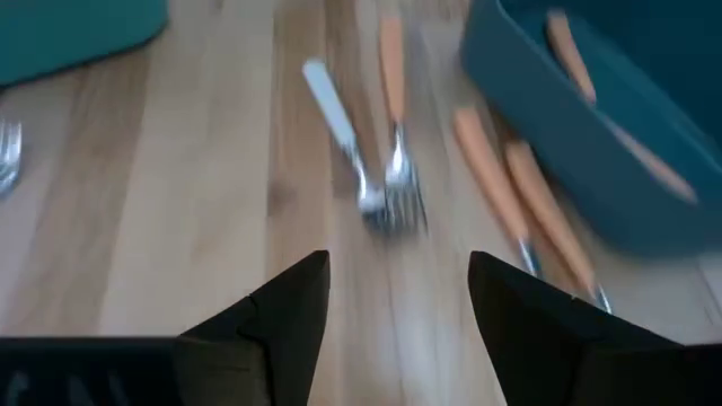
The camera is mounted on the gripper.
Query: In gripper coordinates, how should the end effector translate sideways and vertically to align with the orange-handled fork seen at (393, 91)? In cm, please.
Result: Move 1.1cm right and 3.8cm up.
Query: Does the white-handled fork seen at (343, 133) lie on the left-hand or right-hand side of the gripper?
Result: That's left.
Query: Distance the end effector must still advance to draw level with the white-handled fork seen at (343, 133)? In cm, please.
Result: Looks like 16.8cm.
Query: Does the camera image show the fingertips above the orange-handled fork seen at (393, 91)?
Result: No.
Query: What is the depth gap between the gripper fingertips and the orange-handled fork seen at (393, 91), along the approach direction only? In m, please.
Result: It's 0.205m.
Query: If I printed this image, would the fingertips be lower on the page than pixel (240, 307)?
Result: No.
